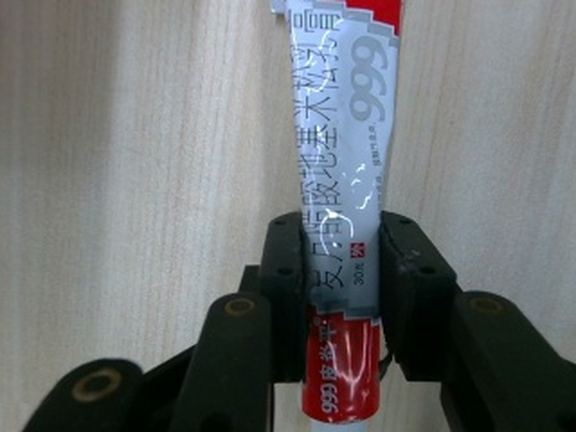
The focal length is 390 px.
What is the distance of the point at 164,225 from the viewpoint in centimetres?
11.4

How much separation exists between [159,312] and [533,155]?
4.61 inches

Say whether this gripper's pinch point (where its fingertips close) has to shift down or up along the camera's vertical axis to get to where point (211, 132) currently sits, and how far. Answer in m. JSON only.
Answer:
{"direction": "up", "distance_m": 0.031}

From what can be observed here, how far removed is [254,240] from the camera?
0.371ft

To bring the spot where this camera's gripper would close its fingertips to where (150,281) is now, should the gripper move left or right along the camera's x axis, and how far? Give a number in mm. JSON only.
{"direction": "left", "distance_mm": 55}

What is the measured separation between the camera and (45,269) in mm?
117

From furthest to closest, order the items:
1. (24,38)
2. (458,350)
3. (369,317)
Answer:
(24,38) → (369,317) → (458,350)

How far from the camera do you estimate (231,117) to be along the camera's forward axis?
0.109 metres

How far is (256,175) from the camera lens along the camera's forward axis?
0.111m

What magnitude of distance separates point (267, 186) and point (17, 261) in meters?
0.077

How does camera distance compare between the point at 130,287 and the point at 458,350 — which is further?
the point at 130,287

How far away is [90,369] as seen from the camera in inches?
2.39

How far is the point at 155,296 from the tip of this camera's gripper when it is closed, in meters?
0.057

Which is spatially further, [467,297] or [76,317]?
[76,317]

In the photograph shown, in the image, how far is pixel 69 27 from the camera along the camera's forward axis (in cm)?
10.8

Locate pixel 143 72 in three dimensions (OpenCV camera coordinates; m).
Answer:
(-0.040, -0.039, 0.108)

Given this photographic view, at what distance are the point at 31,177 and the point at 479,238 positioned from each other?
13.0 cm

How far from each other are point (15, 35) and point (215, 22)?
0.179ft

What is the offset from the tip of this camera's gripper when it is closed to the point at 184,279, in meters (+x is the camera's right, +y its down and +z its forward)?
(-0.045, 0.011, 0.003)

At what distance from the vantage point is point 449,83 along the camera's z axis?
0.105 meters

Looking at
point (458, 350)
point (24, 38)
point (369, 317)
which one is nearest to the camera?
point (458, 350)

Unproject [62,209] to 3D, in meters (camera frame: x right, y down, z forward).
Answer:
(-0.065, -0.002, 0.114)

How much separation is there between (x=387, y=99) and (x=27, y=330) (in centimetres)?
12.1

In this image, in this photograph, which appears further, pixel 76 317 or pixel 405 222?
pixel 76 317

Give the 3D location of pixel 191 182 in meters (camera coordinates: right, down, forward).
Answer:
(-0.027, -0.009, 0.112)

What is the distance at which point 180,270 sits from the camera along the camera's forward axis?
115 millimetres

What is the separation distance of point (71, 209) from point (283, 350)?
0.077 m
